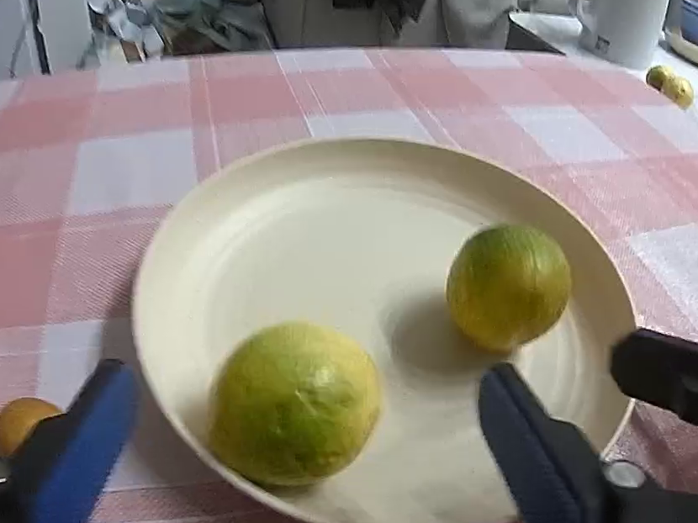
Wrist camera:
the plate at column 346, row 236 or the green citrus at column 295, row 407 in front	The green citrus.
the green citrus at column 295, row 407 width	4.3 centimeters.
spatial distance the plate at column 346, row 236 to the green citrus at column 295, row 407	11.8 centimeters.
